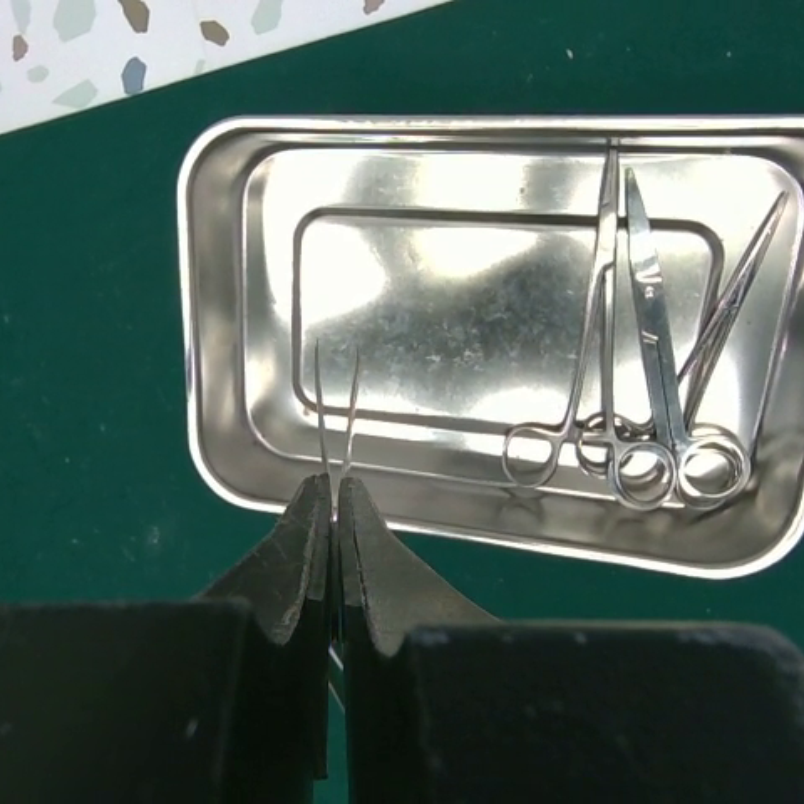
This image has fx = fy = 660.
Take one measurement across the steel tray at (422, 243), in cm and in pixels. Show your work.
Actual size: about 15.8 cm
Opposite edges: (520, 118), (520, 546)
Size in pixels = 546 - 118 = 428 px
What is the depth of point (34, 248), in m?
0.33
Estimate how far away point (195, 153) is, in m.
0.25
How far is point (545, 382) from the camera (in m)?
0.28
